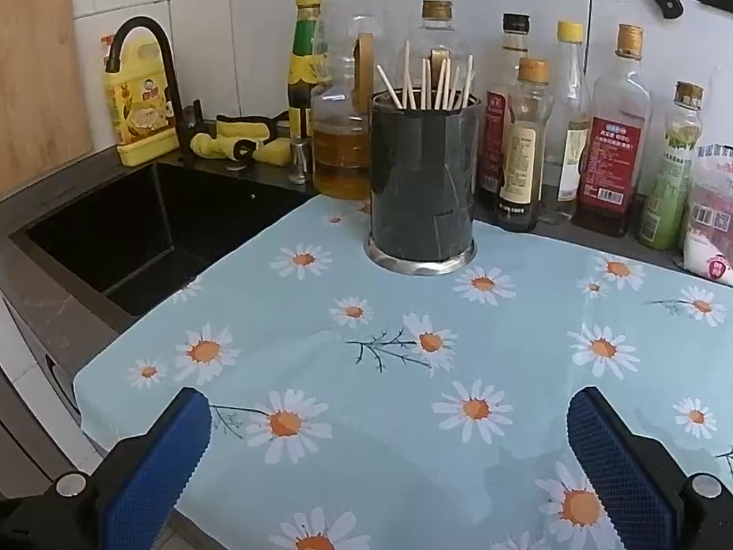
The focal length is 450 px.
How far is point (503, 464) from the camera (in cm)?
25.7
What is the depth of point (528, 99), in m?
0.433
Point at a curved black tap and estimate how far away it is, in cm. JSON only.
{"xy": [168, 69], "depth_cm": 64.4}
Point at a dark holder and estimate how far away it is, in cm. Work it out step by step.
Position in the image: (423, 187)
Edge pixels: (370, 182), (471, 185)
Size in pixels = sqrt((471 - 370)^2 + (185 - 182)^2) = 101 px
Real size: about 9.5 cm
Depth = focal length * real size / size in pixels = 450 * 9.5 / 101 = 42.3 cm
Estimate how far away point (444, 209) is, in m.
0.406
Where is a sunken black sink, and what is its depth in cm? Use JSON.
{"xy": [121, 237], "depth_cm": 72.0}
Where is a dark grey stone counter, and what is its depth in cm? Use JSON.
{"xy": [27, 295], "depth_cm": 40.1}
